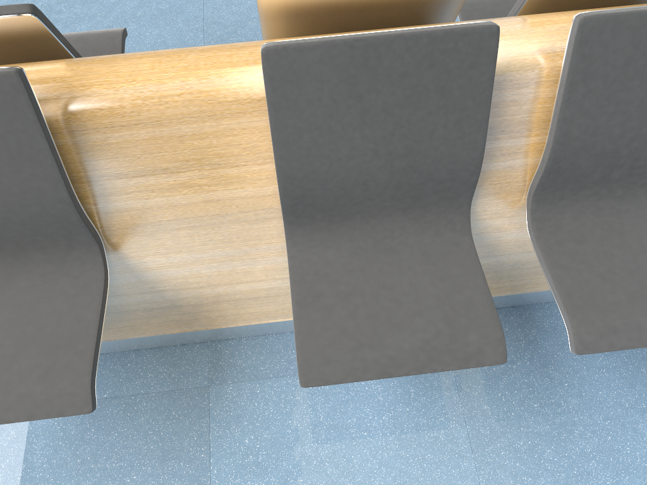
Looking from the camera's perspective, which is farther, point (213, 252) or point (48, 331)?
point (213, 252)

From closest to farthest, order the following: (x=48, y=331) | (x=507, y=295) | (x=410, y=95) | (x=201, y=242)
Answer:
(x=410, y=95), (x=48, y=331), (x=201, y=242), (x=507, y=295)

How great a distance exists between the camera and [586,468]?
5.09 ft

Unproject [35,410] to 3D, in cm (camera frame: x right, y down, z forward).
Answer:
(-65, 38, 127)

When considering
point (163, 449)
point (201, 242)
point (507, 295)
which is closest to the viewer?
point (201, 242)

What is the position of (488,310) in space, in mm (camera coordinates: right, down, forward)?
(399, 164, 1354)

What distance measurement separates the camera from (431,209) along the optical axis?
146cm

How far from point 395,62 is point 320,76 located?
6.3 inches

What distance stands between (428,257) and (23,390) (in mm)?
1016

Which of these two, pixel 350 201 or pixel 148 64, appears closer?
pixel 148 64

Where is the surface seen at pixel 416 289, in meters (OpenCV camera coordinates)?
(0.23, 0.12, 1.40)

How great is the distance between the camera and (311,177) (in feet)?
4.31

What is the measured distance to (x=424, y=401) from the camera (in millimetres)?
1651

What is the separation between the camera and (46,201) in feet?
4.21

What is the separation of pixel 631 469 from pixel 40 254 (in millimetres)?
1685

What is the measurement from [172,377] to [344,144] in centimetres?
92

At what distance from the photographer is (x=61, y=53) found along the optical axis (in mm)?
1369

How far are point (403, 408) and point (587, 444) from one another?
0.52 m

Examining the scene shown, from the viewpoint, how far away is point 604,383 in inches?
65.6

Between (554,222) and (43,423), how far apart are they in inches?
61.3

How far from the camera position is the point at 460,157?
132 cm

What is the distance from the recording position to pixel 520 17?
131cm

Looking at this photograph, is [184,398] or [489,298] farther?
[184,398]
